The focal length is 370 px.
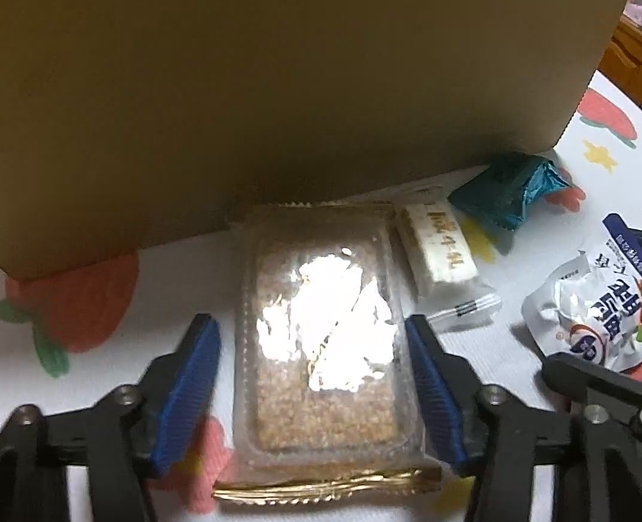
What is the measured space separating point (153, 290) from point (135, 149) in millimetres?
58

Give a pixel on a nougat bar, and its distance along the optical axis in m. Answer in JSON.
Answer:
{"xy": [440, 251], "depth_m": 0.129}

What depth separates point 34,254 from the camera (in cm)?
11.8

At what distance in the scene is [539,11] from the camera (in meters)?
0.10

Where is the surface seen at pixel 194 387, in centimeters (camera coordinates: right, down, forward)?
(-3.4, 3.5, 9.3)

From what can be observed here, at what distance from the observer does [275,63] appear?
9.1 cm

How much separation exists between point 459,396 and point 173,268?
112mm

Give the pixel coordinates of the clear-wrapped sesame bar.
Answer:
(322,338)

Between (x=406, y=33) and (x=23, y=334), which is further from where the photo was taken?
(x=23, y=334)

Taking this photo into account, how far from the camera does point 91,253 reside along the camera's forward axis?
131 mm

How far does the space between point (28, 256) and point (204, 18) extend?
0.12 meters

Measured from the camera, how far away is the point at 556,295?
0.12 meters

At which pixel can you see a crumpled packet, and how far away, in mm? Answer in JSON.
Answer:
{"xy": [508, 188], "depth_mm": 146}

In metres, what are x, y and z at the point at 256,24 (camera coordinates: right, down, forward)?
(-0.016, -0.059, 0.078)

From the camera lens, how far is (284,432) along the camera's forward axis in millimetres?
93

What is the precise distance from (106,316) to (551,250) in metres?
0.19

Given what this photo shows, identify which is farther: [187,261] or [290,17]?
[187,261]

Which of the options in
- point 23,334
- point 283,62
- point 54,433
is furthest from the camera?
point 23,334

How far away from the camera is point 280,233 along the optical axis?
123 millimetres

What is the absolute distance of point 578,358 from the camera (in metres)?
0.10
